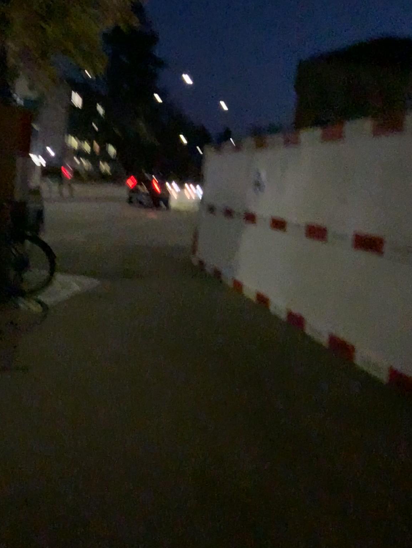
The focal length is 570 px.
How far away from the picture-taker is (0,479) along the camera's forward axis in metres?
2.53

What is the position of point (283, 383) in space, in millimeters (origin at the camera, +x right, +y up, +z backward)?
(585, -830, -4340)

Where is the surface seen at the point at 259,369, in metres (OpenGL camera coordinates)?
(0.43, -0.77, -4.60)

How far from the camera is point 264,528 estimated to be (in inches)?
94.6

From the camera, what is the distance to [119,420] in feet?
10.8

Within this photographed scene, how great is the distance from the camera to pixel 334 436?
3.44m

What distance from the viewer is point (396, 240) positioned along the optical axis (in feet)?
15.0

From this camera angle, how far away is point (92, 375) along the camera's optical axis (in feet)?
13.1

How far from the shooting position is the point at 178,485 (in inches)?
104

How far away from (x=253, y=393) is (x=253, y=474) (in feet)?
3.90

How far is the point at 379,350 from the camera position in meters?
4.69

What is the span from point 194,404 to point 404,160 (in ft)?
8.20

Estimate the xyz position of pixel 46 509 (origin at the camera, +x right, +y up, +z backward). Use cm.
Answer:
(-66, -97, -234)

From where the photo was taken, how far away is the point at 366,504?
2695 millimetres
